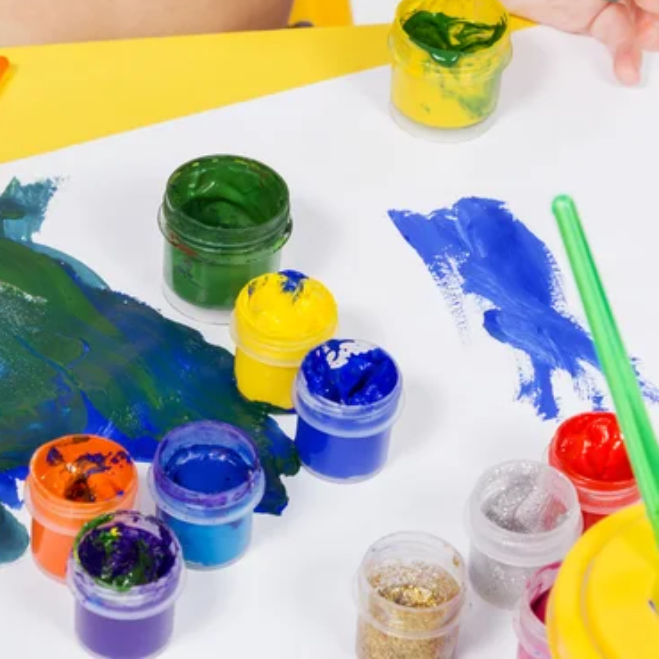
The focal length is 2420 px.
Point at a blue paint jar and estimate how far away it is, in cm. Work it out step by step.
Position in the image: (208, 490)
Opposite edges: (200, 422), (216, 567)
Size in the image = √((216 - 200)² + (567 - 422)²) = 146 px
Real size ≈ 4.2 cm
Distance = focal length × real size / size in the image = 2420 × 4.2 / 146 = 69.6 cm
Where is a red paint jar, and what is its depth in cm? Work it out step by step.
Position in the image: (595, 465)
Opposite edges: (577, 417), (613, 511)
Size in the image = √((613 - 577)² + (511 - 417)²) = 101 px
Real size ≈ 2.9 cm
Distance = focal length × real size / size in the image = 2420 × 2.9 / 101 = 69.5 cm
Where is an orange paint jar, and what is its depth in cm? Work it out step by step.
Position in the image: (74, 493)
Opposite edges: (34, 561), (108, 440)
Size in the image = √((108 - 34)² + (561 - 440)²) = 142 px
Real size ≈ 4.0 cm
Distance = focal length × real size / size in the image = 2420 × 4.0 / 142 = 68.2 cm
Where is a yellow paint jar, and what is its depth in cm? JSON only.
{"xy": [447, 61], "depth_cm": 79.6}
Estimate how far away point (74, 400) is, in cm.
73.7
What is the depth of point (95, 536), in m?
0.666
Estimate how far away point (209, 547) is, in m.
0.688
